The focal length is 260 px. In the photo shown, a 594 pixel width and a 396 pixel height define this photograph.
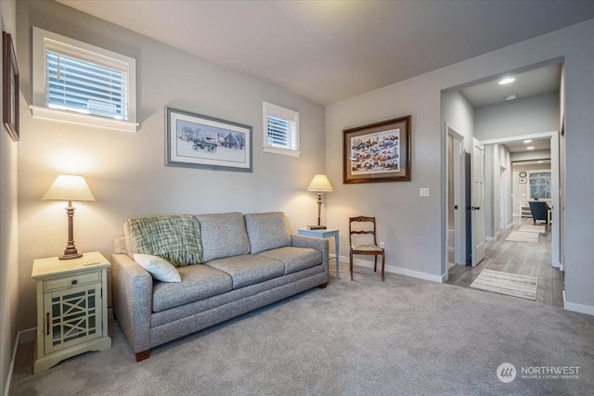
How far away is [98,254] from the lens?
2.16 m

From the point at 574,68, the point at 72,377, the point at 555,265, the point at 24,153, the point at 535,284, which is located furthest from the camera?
the point at 555,265

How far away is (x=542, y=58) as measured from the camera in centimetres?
262

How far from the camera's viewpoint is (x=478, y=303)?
8.75 feet

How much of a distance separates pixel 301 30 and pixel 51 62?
214 centimetres

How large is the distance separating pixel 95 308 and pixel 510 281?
14.7ft

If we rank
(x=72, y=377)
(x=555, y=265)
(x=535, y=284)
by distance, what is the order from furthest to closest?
(x=555, y=265), (x=535, y=284), (x=72, y=377)

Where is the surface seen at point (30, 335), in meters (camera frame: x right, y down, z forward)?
(-2.07, 1.07, 2.01)

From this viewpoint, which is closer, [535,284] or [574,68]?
[574,68]

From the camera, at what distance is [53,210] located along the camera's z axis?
6.88 feet

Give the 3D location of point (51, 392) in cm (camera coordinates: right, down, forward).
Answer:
(-139, 110, 146)

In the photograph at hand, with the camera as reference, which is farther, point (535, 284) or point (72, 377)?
point (535, 284)

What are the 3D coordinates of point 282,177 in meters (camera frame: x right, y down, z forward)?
(-0.22, -0.31, 3.90)

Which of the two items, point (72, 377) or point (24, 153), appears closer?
point (72, 377)

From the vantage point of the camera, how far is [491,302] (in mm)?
2686

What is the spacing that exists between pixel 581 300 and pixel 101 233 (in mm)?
4492

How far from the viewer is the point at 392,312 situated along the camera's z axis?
2447 millimetres

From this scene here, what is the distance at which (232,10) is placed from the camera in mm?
2219

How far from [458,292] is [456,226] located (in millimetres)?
1534

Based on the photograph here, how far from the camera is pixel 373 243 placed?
13.1ft

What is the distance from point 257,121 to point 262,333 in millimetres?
2613

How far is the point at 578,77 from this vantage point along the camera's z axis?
2.46 meters

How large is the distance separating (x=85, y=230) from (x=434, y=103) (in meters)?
4.10
